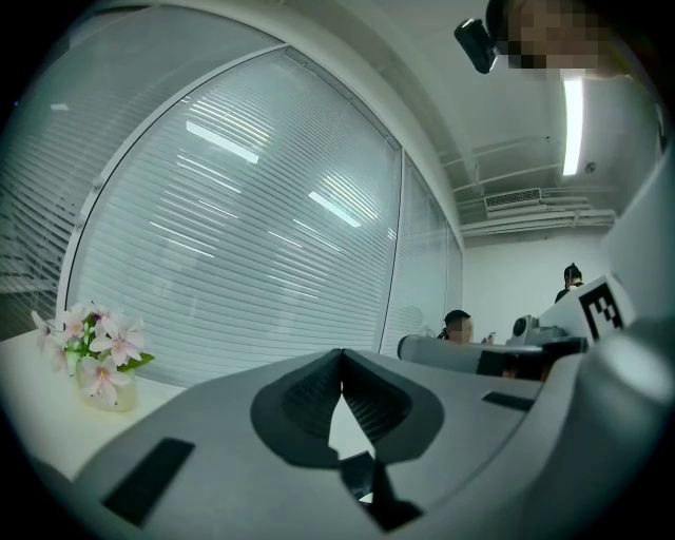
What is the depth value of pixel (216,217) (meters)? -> It's roughly 0.330m from the lens.
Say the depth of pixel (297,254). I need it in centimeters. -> Looks like 48.3cm.
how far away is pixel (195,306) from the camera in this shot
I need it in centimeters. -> Somewhere near 29.6cm.
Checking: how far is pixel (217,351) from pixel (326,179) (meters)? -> Straight line: 0.659m.
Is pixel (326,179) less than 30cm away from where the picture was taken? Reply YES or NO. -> NO
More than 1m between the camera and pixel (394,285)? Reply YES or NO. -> NO
